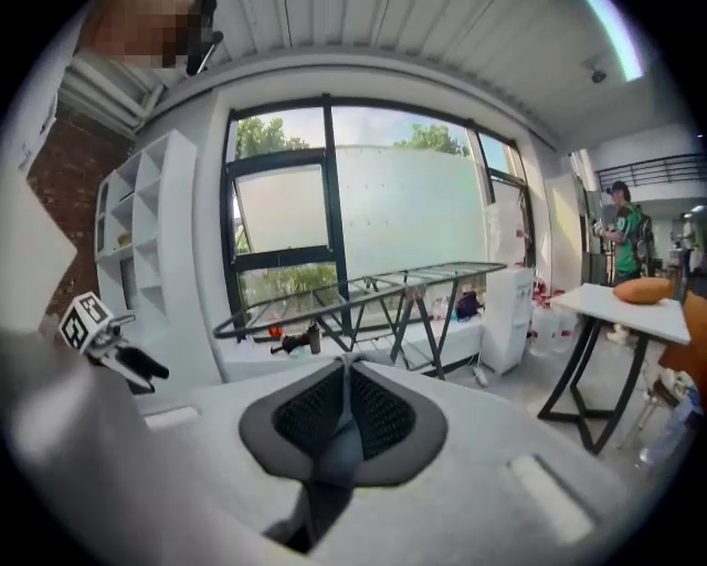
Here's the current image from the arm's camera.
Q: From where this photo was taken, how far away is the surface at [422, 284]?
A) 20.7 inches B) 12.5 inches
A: A)
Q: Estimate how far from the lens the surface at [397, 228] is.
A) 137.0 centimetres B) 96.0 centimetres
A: A)
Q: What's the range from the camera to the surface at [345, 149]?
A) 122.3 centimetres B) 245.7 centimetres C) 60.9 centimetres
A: A)
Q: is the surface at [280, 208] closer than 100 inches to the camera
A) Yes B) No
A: A)
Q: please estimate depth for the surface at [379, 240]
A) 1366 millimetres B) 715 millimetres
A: A)
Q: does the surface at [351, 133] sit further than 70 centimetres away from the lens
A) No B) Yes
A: B)
